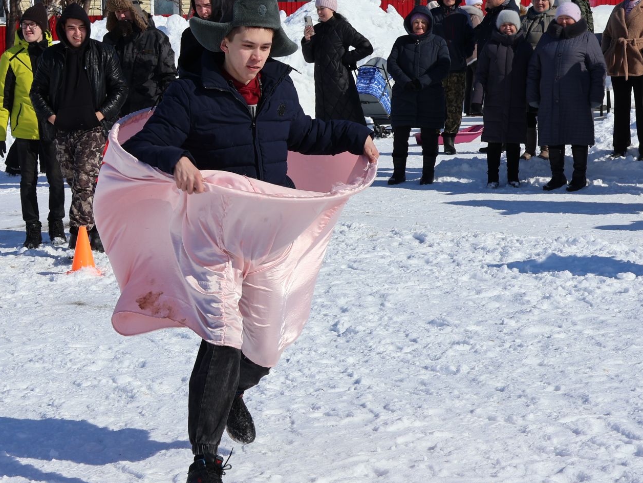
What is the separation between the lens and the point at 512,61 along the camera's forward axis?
38.2 feet

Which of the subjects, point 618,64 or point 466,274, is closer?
point 466,274

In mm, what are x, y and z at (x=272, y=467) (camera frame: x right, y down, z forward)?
(-188, 857, 4273)

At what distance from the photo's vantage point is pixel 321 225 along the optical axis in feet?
13.8

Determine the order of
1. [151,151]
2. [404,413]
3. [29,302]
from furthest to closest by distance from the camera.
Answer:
1. [29,302]
2. [404,413]
3. [151,151]

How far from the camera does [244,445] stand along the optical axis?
453cm

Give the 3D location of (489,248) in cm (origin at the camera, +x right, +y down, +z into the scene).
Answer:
(126, 5, 847)

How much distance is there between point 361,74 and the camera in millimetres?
18006

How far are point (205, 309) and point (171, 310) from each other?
261 mm

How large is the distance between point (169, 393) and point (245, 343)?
51.9 inches

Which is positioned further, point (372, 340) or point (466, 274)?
point (466, 274)

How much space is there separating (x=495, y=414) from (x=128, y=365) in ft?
6.49

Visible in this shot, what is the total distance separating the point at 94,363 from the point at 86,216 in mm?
2877

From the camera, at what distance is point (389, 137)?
17.4 meters

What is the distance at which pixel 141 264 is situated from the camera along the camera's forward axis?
4.23 m

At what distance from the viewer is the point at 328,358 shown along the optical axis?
583 centimetres

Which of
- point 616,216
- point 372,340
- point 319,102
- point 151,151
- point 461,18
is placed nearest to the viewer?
point 151,151

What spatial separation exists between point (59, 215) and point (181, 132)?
5.45 m

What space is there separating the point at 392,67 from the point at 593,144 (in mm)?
2205

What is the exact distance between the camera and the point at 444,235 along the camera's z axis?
355 inches

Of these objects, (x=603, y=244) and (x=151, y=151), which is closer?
(x=151, y=151)

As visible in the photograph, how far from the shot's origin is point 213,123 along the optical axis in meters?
3.97

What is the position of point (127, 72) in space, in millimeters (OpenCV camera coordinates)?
(-1547, -1343, 8936)
